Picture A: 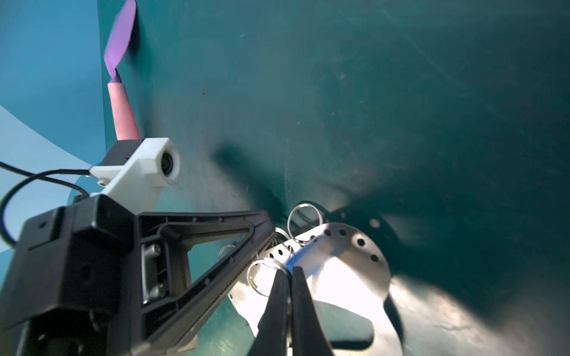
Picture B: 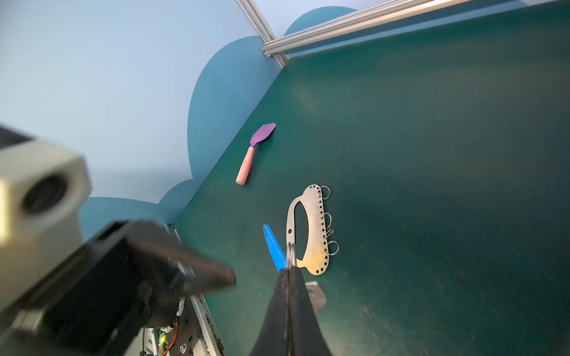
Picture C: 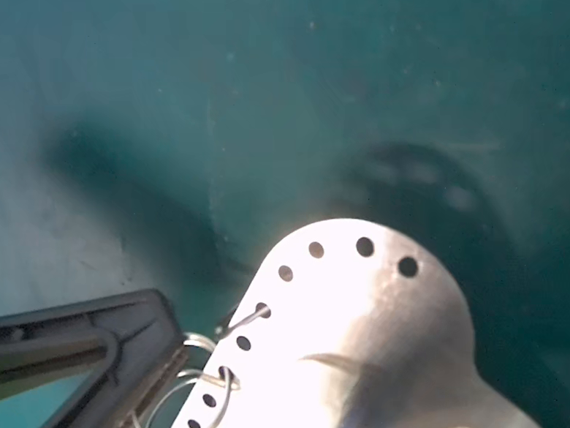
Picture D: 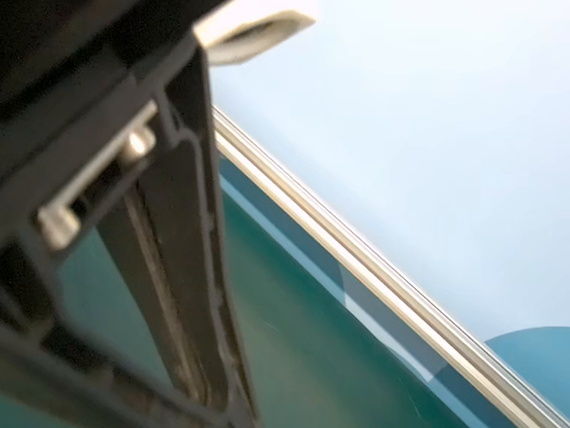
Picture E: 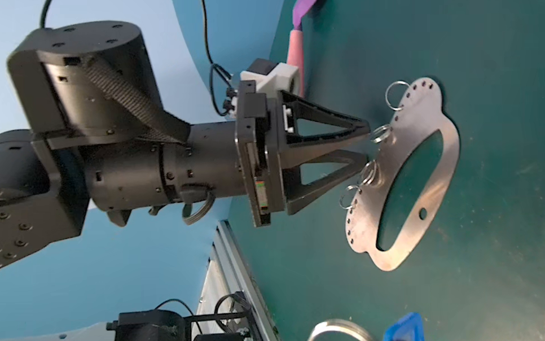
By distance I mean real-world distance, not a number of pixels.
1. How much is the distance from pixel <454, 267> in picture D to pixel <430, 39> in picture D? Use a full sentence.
In the real scene, pixel <454, 267> in picture D and pixel <430, 39> in picture D are separated by 22.6 cm, point to point.
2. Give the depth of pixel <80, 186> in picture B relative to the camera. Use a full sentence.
Relative to the camera, pixel <80, 186> in picture B sits at a depth of 9.8 cm.
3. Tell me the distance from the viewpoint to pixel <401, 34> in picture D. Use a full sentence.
Pixel <401, 34> in picture D has a depth from the camera of 57.7 cm.
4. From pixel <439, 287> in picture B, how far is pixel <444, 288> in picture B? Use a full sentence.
The actual distance between pixel <439, 287> in picture B and pixel <444, 288> in picture B is close to 0.4 cm.
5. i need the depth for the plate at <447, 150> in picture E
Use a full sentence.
From where the picture was taken, the plate at <447, 150> in picture E is about 23.9 cm away.
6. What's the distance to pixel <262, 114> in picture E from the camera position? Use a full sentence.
The picture puts pixel <262, 114> in picture E at a depth of 26.6 cm.
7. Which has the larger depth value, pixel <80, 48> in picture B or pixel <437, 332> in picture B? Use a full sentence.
Between pixel <437, 332> in picture B and pixel <80, 48> in picture B, the one that lies farther from the camera is pixel <80, 48> in picture B.
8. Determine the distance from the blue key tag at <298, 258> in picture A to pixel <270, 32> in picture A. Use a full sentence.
A string stretched from the blue key tag at <298, 258> in picture A to pixel <270, 32> in picture A would measure 13.3 cm.
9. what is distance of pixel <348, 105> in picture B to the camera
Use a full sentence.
Looking through the camera, pixel <348, 105> in picture B is about 46.1 cm away.
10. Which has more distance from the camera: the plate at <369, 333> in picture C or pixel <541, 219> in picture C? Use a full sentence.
Between pixel <541, 219> in picture C and the plate at <369, 333> in picture C, the object deeper in the scene is the plate at <369, 333> in picture C.
